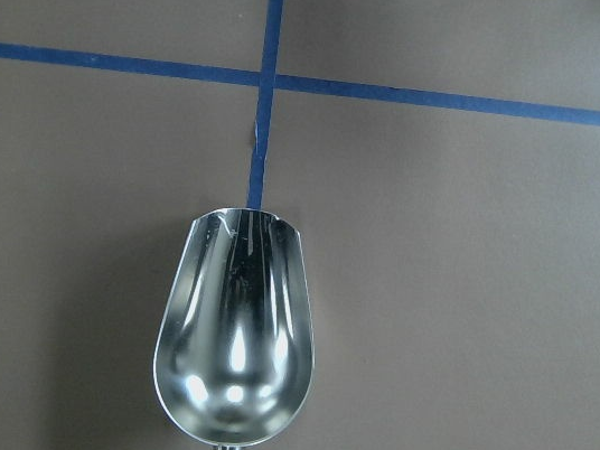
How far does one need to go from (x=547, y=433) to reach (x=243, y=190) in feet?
0.901

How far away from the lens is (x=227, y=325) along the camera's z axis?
12.80 inches

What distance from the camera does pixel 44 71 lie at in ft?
1.141

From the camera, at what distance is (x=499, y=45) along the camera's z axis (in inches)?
14.48

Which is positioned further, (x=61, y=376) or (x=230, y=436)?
(x=61, y=376)

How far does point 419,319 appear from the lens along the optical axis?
1.185 feet

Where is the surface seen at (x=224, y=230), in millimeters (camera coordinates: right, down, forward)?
(-50, 3, 340)

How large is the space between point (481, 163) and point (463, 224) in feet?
0.145

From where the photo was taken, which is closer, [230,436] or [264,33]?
[230,436]

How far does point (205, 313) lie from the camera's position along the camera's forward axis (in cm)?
32.6

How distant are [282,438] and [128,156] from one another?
0.220m

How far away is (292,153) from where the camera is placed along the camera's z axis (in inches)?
14.07

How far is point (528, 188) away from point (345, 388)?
190mm

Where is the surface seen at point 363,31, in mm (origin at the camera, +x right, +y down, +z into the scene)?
(44, -133, 362)

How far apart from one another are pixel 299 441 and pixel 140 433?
0.357 ft

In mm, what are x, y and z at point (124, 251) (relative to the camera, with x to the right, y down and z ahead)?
(-119, 18, 349)

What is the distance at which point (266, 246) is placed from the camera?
33.9cm

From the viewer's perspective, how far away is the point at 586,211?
0.370 metres

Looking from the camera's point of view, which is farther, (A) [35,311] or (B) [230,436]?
(A) [35,311]

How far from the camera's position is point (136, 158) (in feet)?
1.151

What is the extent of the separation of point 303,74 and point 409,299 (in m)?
0.172
